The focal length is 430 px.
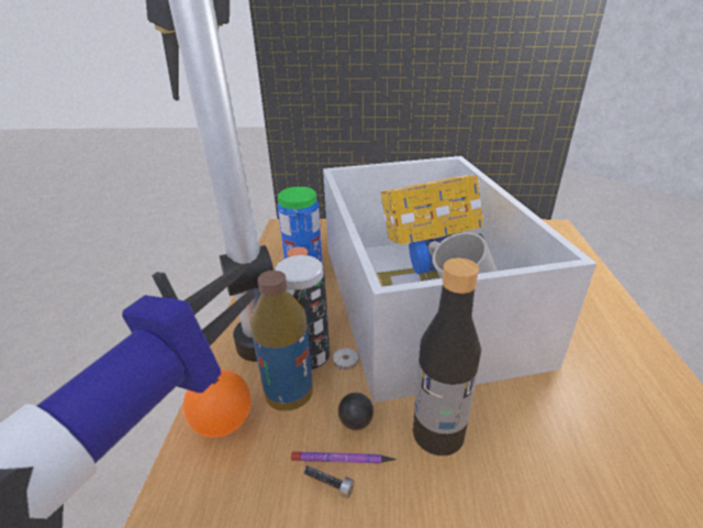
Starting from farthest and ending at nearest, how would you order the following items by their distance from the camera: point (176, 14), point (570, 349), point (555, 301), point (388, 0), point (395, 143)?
point (395, 143) → point (388, 0) → point (570, 349) → point (555, 301) → point (176, 14)

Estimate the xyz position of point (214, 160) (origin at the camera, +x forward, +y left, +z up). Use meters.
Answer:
(0.480, 0.153, 0.116)

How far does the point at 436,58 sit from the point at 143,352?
2.709 feet

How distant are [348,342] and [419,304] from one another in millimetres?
196

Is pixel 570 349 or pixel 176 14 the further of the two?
pixel 570 349

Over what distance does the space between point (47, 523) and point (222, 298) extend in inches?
79.75

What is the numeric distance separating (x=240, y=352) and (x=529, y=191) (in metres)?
0.782

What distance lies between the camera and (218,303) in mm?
2173

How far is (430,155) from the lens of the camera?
99.3 cm

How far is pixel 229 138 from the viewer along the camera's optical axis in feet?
1.563

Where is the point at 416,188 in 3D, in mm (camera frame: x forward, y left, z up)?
(595, -91, 105)

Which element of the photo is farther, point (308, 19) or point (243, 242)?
point (308, 19)

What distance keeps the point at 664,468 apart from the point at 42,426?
0.567 metres

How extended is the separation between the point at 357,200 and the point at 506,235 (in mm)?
277

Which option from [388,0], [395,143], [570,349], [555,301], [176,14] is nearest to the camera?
[176,14]

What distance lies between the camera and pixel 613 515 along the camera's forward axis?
1.374 feet

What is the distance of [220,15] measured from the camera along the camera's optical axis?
63.1 centimetres

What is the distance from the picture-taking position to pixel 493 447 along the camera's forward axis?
48.4 cm

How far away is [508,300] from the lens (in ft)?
1.608

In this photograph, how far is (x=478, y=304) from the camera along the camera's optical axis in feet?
1.588

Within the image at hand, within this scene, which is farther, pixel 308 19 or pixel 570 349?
pixel 308 19

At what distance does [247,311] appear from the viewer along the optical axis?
1.867 ft

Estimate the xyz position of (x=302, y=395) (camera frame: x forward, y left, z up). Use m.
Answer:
(0.528, 0.060, -0.162)
